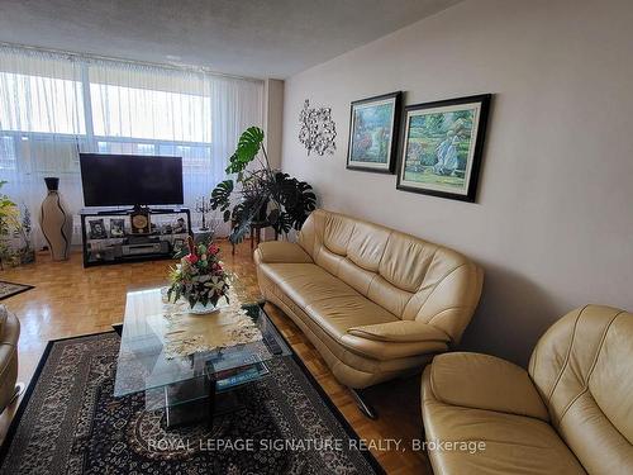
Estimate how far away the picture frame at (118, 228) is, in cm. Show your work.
Edges: (117, 217), (117, 237)
Actual span ≈ 23.7 cm
Span in the image = 237 − 217 = 20 px
Focal length ≈ 340 px
Depth = focal length × actual span ÷ span in the image = 340 × 23.7 ÷ 20 = 402.9 cm
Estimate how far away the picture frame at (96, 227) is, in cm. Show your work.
Edges: (97, 218), (97, 239)
Actual span ≈ 23.9 cm
Span in the image = 239 − 218 = 21 px
Depth = focal length × actual span ÷ span in the image = 340 × 23.9 ÷ 21 = 387.0 cm
